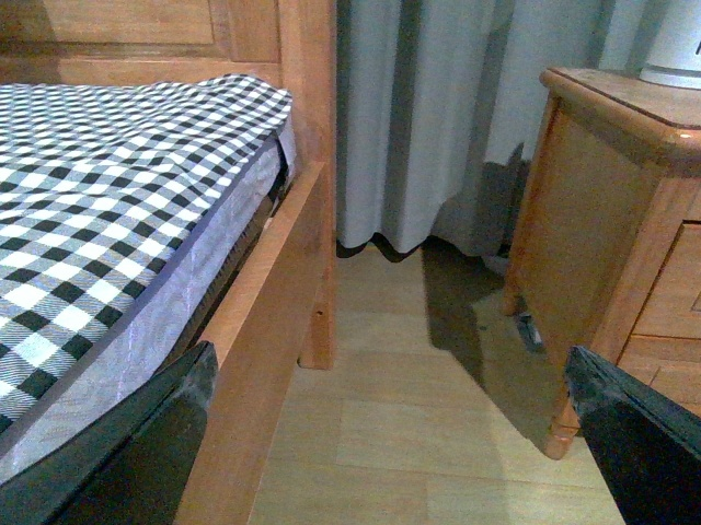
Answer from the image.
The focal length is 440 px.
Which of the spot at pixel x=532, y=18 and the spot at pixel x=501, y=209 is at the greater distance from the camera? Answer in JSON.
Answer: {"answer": "spot at pixel x=501, y=209"}
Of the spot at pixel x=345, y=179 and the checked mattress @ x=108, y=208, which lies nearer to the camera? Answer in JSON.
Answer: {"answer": "checked mattress @ x=108, y=208"}
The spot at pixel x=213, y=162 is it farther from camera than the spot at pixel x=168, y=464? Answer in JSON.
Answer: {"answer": true}
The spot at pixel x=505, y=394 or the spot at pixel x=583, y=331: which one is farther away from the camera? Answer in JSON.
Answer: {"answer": "spot at pixel x=505, y=394"}
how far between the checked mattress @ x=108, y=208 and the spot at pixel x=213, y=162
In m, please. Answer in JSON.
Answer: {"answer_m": 0.100}
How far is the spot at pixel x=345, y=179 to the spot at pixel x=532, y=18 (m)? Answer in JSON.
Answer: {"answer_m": 0.477}
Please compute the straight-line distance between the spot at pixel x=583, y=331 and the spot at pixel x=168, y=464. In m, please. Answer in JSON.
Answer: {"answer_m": 0.595}
